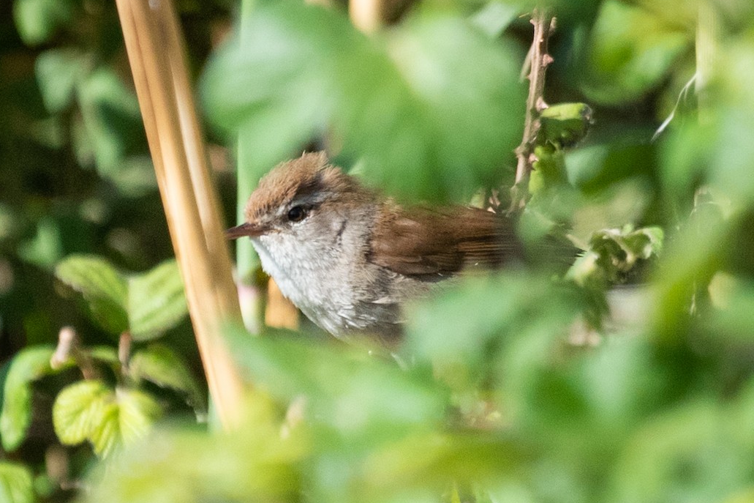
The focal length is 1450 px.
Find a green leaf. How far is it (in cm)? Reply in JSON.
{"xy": [374, 91], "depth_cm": 26.5}
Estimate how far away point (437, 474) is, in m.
0.26
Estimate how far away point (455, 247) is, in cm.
53.6
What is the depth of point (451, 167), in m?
0.26
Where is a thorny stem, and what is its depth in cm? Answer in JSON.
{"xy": [533, 103], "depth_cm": 36.0}
